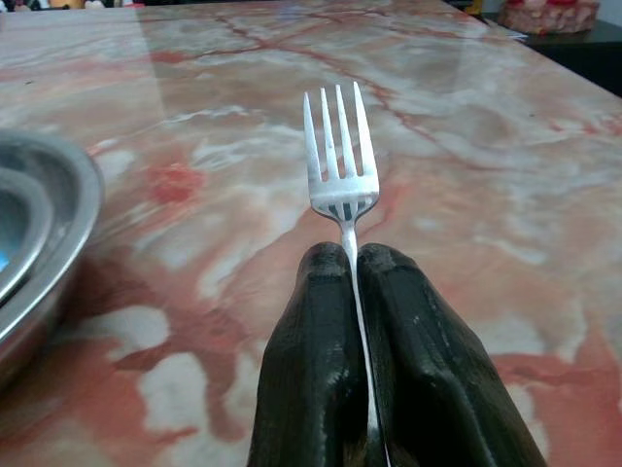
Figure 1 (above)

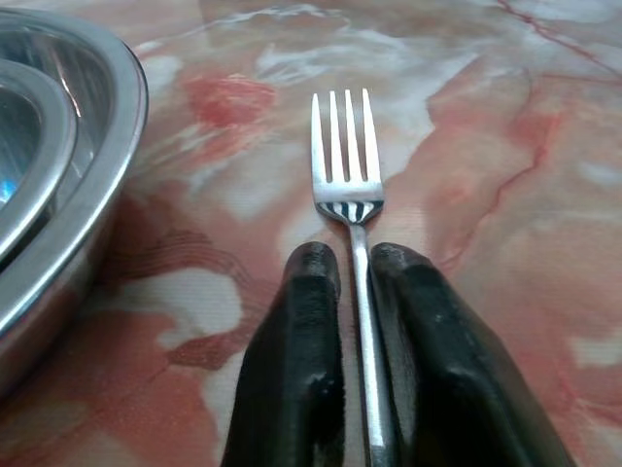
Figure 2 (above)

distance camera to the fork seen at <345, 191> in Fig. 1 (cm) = 13
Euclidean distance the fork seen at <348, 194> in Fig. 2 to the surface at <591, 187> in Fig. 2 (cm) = 8
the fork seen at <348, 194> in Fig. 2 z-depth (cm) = 13
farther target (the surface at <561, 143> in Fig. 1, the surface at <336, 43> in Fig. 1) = surface at <336, 43> in Fig. 1
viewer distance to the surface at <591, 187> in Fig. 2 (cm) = 13
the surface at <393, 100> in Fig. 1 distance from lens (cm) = 33
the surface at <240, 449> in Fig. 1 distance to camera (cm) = 12
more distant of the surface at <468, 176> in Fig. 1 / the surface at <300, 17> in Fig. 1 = surface at <300, 17> in Fig. 1
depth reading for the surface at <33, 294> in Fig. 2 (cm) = 6
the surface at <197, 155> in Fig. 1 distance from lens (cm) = 26
